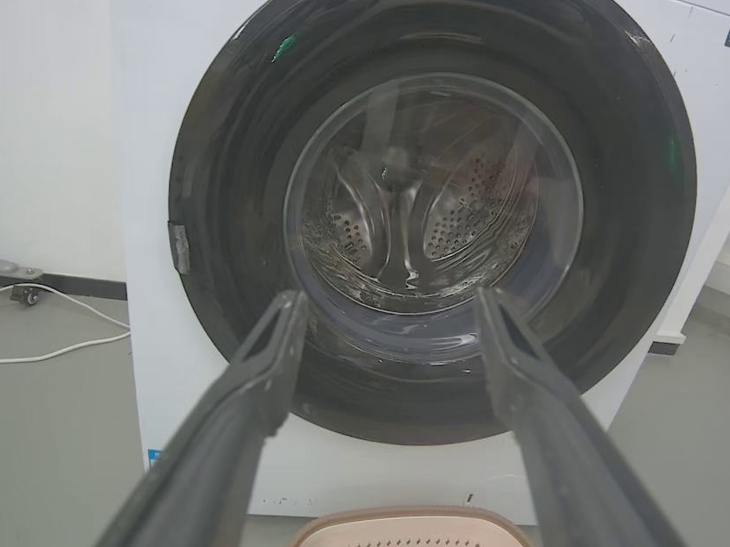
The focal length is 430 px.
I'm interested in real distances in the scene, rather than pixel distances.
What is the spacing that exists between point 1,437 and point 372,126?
80.2 cm

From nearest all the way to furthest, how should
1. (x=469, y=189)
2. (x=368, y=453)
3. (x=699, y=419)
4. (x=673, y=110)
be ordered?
1. (x=673, y=110)
2. (x=469, y=189)
3. (x=368, y=453)
4. (x=699, y=419)

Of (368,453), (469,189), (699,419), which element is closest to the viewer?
(469,189)

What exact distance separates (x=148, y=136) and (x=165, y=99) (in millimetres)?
37

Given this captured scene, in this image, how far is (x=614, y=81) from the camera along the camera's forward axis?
34.1cm

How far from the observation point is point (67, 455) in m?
0.721

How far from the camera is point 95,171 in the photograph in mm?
999

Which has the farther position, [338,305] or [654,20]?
[338,305]

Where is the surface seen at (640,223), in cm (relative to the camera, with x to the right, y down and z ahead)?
(26.3, -4.9, 39.5)

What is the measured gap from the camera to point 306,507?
2.017 ft

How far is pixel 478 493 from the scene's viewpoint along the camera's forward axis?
0.615m

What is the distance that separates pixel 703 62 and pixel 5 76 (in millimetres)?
1202

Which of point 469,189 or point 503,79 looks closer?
point 503,79

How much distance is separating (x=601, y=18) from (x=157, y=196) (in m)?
0.411

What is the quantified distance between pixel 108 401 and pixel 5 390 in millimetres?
192

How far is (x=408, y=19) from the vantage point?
1.106 feet

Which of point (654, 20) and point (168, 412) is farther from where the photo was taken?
point (168, 412)

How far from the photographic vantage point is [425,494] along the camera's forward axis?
2.009 ft

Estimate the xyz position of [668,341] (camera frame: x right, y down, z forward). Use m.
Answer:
(0.908, 0.205, 1.226)

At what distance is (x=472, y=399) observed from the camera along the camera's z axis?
19.33 inches

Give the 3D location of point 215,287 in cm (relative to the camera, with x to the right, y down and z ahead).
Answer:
(-14.5, 1.4, 43.2)

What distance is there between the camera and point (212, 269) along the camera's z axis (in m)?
0.424

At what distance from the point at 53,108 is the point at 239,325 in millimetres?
823
